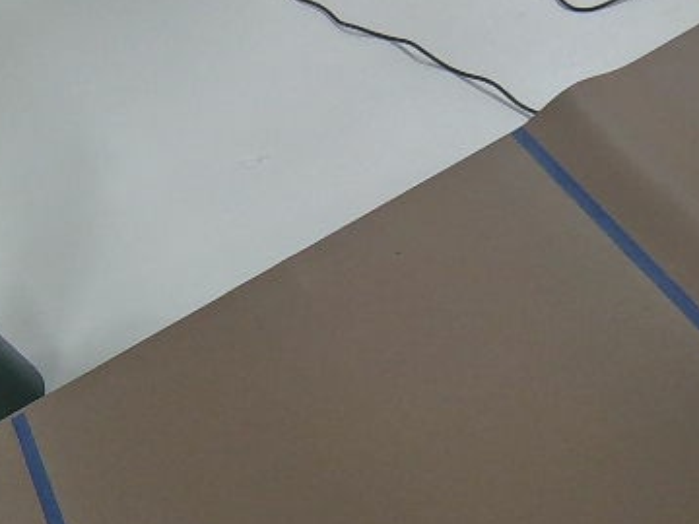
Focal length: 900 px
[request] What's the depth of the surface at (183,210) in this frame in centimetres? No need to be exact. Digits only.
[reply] 82
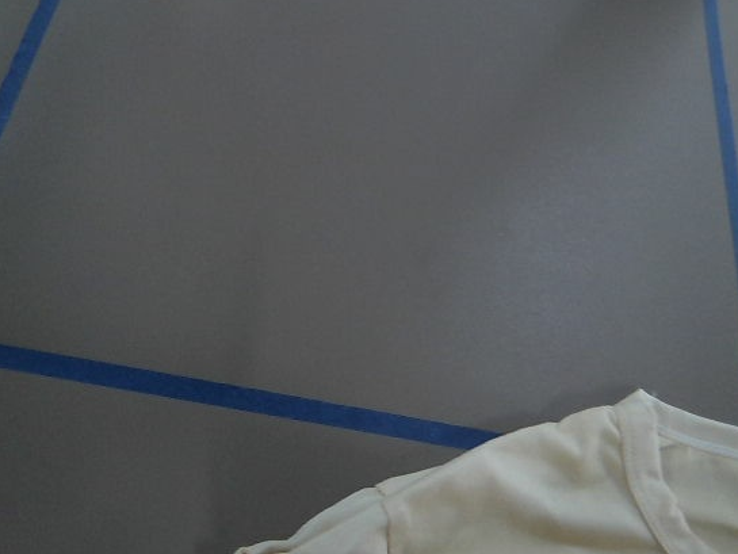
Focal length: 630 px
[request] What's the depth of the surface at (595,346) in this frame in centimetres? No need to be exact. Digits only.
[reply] 32
